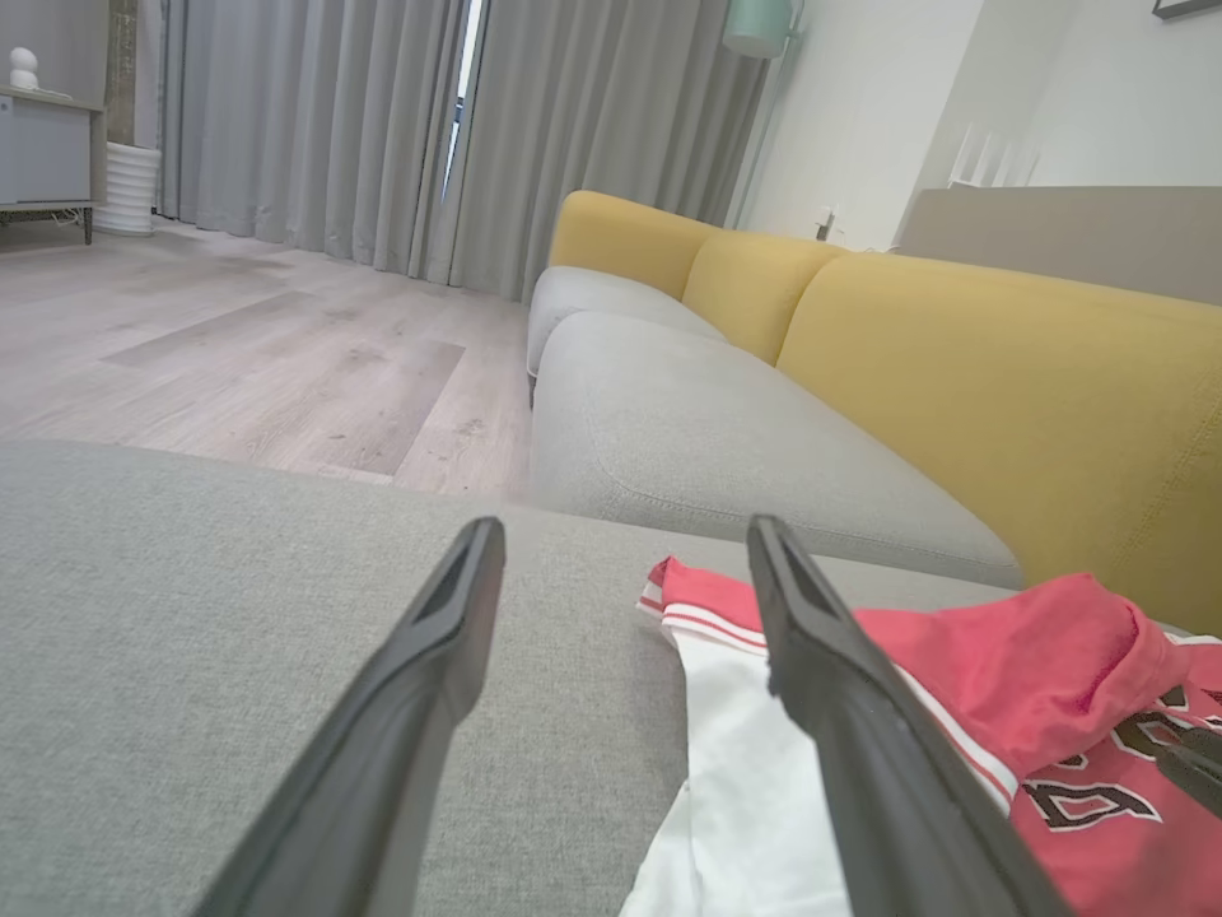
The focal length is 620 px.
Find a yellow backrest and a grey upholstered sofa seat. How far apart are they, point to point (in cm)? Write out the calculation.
Yellow backrest: pixel (1144, 428), depth ≈ 68.6 cm
Grey upholstered sofa seat: pixel (686, 441), depth ≈ 72.4 cm
Offset across the image ≈ 51.7 cm
Depth offset = 72.4 − 68.6 = 3.8 cm
Total distance = √(offset across the image² + depth offset²) = √(51.7² + 3.8²) = 51.8 cm
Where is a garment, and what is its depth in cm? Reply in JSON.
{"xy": [1054, 683], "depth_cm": 27.8}
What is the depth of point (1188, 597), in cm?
70.7
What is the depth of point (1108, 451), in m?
0.720
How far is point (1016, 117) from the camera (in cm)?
168.7
